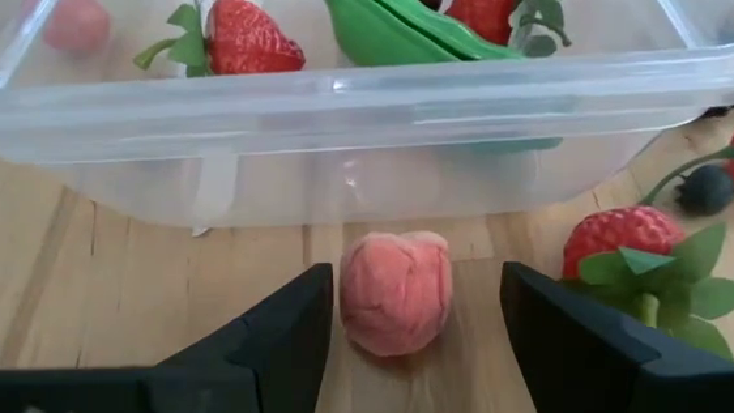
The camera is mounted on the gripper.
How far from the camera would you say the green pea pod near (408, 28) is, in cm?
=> It's about 12.9 centimetres away.
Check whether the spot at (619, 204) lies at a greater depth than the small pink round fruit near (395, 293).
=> yes
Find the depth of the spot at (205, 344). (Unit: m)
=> Somewhere near 0.066 metres.
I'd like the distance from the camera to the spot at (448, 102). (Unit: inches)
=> Around 2.8 inches.
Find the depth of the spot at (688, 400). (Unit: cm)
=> It's 4.8 centimetres away.
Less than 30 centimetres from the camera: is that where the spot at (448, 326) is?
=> yes
